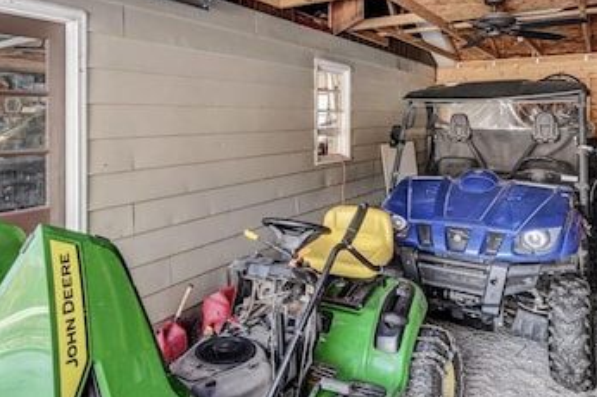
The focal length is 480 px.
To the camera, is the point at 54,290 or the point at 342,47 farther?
the point at 342,47

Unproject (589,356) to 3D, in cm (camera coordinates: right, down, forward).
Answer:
(166, 89, 312)

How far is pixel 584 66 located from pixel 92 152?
806cm

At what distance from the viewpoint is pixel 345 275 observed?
286 centimetres

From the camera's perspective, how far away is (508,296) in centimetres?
343

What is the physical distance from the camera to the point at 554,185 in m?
3.85

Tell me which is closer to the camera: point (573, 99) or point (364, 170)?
point (573, 99)

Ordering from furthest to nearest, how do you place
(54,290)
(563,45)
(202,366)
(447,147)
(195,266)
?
(563,45)
(447,147)
(195,266)
(202,366)
(54,290)

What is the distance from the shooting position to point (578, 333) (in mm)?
3083

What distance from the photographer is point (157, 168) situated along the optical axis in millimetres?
3277

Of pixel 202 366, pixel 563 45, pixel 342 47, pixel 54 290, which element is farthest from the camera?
pixel 563 45

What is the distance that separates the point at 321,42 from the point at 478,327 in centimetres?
325

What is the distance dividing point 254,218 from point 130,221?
4.72 feet

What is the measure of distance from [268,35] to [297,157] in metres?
1.30

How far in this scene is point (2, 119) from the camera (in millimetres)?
2403

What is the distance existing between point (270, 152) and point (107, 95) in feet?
6.26

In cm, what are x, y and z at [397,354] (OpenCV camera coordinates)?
(45, 72, 245)

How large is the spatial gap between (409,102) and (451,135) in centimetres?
49

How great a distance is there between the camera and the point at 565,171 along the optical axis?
4.18 m

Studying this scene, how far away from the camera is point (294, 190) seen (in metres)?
4.92

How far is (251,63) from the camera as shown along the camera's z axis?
13.6ft

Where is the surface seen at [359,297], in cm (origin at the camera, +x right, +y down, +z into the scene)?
(30, 50, 264)
